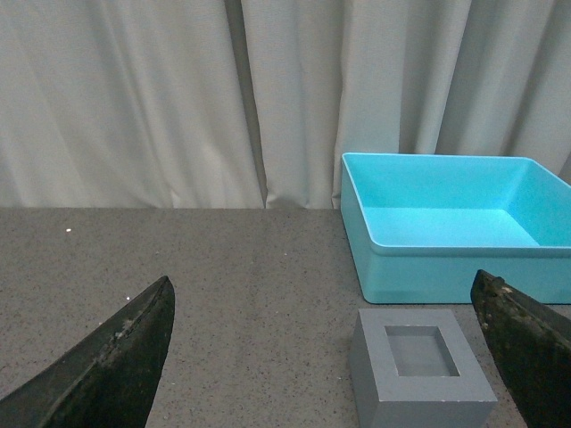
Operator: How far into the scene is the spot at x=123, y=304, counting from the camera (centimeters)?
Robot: It's about 43.5 centimeters away.
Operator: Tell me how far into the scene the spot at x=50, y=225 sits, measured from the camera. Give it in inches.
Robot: That's 22.3 inches.
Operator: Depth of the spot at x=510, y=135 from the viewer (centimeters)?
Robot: 62.2 centimeters or so.
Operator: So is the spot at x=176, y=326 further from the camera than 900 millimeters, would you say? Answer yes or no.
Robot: No.
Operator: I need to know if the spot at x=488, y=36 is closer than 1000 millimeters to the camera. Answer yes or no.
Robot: Yes.
